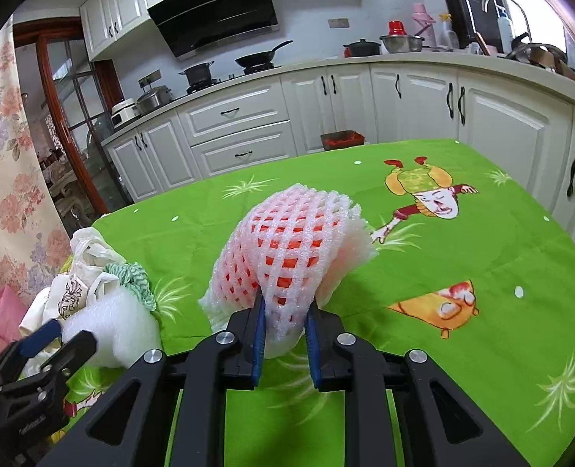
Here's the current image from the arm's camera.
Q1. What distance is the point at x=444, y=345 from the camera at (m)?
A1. 0.110

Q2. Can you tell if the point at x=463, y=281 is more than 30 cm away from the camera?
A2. no

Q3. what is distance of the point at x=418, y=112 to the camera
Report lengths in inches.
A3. 32.0

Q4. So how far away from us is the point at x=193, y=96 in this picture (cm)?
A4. 126.8

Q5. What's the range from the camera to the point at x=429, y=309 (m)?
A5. 0.133

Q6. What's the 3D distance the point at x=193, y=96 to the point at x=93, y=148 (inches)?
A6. 45.7

